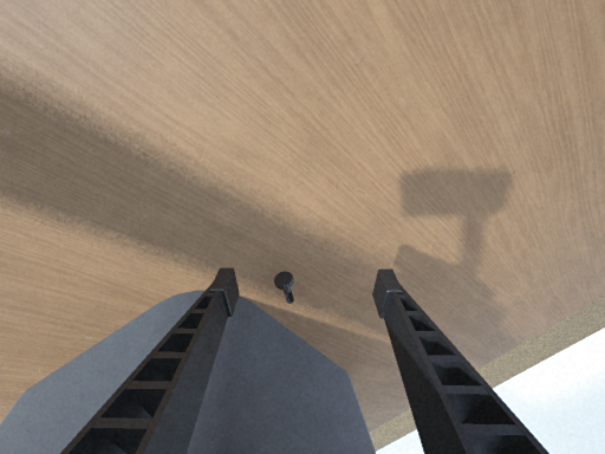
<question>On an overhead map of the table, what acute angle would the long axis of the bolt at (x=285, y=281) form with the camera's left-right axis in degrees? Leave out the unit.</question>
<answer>80</answer>
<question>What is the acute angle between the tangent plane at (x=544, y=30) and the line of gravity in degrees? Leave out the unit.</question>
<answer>90</answer>
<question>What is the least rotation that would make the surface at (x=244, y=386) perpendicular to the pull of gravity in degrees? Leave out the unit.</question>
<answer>90</answer>
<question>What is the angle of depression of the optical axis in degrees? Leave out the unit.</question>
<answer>55</answer>
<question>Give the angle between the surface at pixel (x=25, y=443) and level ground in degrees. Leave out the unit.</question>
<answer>90</answer>
